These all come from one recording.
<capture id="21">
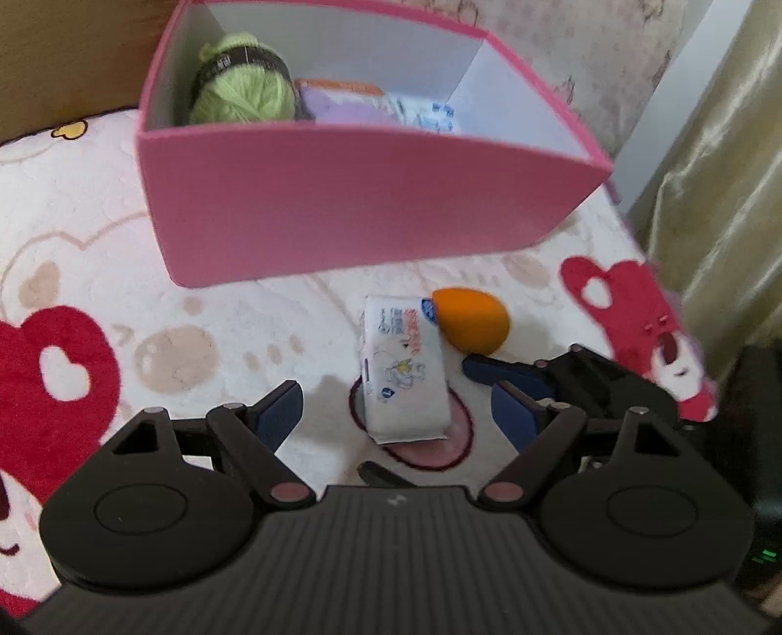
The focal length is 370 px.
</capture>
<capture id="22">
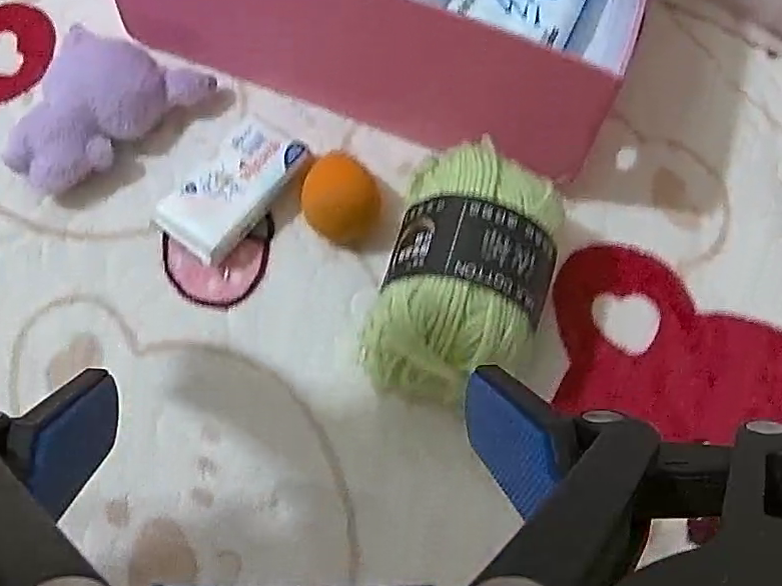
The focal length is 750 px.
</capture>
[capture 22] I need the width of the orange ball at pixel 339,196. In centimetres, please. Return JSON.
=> {"answer_cm": 5}
